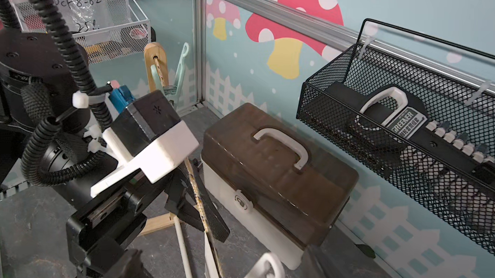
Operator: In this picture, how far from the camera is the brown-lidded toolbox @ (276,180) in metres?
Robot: The brown-lidded toolbox @ (276,180) sits about 0.467 m away.
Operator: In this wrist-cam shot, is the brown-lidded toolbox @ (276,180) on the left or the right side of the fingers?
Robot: For the brown-lidded toolbox @ (276,180), it's right.
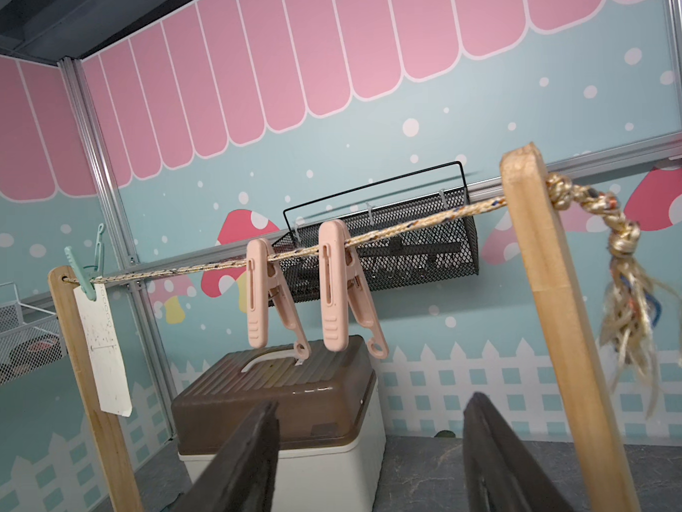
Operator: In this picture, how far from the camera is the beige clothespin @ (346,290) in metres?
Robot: The beige clothespin @ (346,290) sits about 0.166 m away.
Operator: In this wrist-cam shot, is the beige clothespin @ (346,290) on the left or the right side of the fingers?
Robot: For the beige clothespin @ (346,290), it's left.
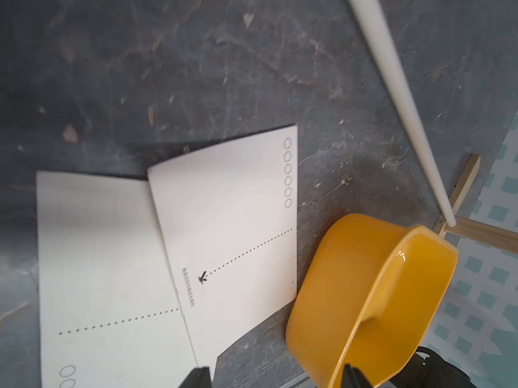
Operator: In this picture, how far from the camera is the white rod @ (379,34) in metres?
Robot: The white rod @ (379,34) sits about 0.171 m away.
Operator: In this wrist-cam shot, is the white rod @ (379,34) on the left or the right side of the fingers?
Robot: For the white rod @ (379,34), it's right.
